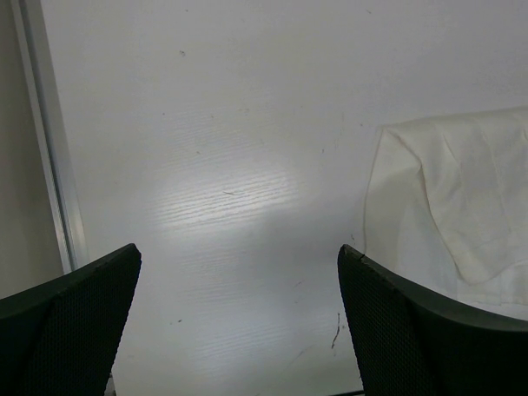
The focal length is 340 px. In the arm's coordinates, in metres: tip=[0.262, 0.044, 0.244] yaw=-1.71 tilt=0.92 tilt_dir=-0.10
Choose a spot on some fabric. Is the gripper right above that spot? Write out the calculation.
Fabric: at (447, 190)
Going straight down, the gripper lands at: (258, 234)
Error right in the picture ≈ 0.207 m
Error up in the picture ≈ 0.049 m
Picture right, in the arm's axes = (cos(yaw), sin(yaw)) = (cos(-1.71), sin(-1.71)) = (-0.139, -0.990)
Picture up, in the arm's axes = (-sin(yaw), cos(yaw)) = (0.990, -0.139)
Move = error right × picture right + error up × picture up = 0.207 × (-0.139, -0.990) + 0.049 × (0.990, -0.139) = (0.020, -0.212) m
Goal = tip + move = (0.262, 0.044) + (0.020, -0.212) = (0.282, -0.168) m
Distance to move = √(0.020² + (-0.212)²) = 0.213 m
Lined up (within 0.02 m)? 0.213 ≥ 0.02, so no
